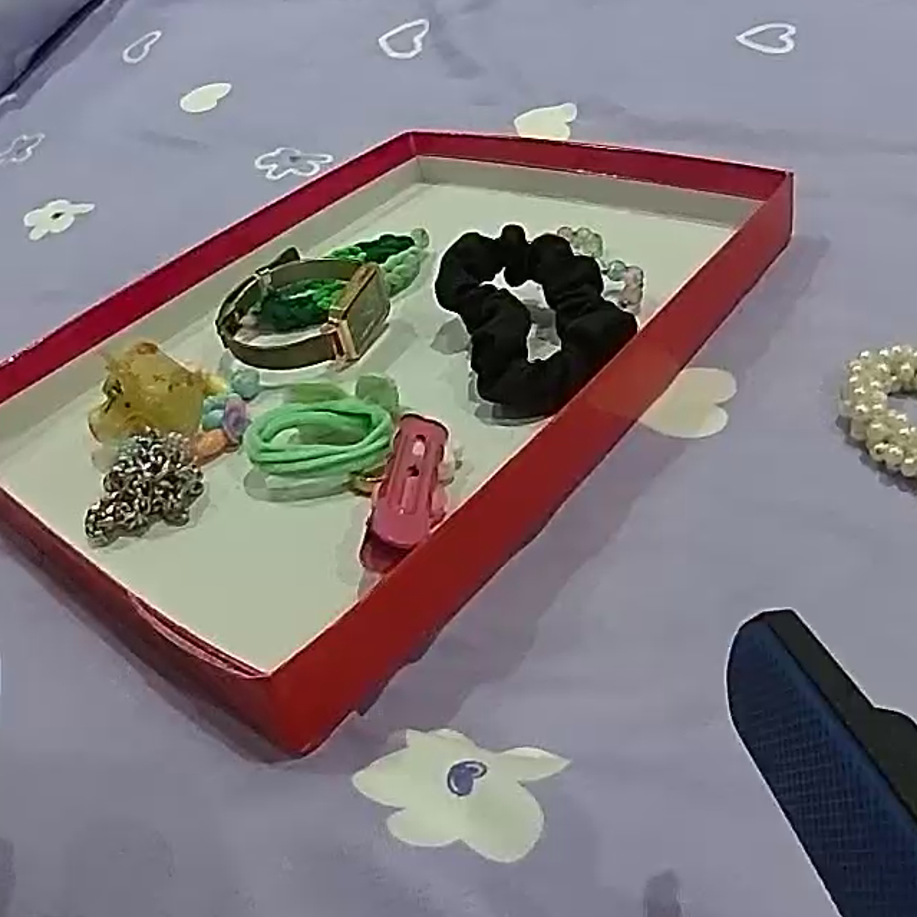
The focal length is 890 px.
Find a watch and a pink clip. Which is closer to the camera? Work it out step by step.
Watch: at (356, 314), depth ~ 32.3 cm
Pink clip: at (412, 502), depth ~ 23.0 cm
Comparison: 23.0 < 32.3
Closer to the camera: pink clip
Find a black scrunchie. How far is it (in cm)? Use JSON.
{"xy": [533, 386], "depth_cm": 26.5}
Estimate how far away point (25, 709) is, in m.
0.20
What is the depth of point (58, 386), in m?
0.34
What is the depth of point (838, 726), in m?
0.08
